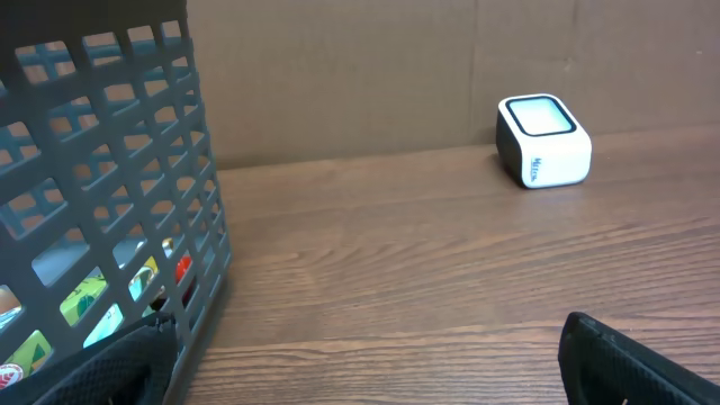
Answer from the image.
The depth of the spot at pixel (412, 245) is 0.399 m.
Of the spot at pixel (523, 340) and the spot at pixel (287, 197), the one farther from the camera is the spot at pixel (287, 197).
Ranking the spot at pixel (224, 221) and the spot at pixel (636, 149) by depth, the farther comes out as the spot at pixel (636, 149).
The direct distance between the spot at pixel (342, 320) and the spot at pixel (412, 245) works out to 0.121 m.
